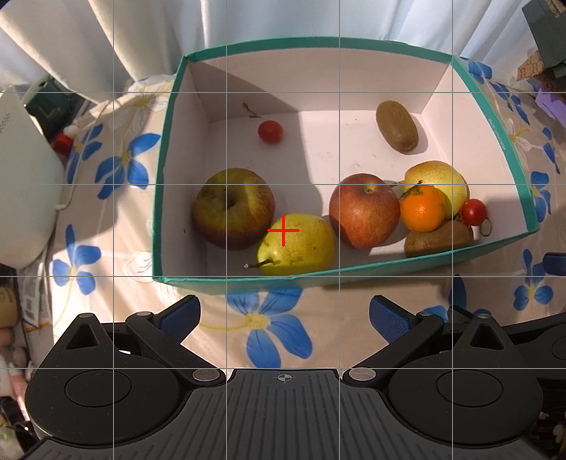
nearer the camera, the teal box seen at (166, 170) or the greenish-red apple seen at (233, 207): the teal box
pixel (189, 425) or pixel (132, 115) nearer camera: pixel (189, 425)
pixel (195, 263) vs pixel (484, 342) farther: pixel (195, 263)
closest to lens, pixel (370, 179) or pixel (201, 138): pixel (370, 179)
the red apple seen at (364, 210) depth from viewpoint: 7.8 in
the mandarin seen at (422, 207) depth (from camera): 7.4 in
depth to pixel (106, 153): 11.4 in
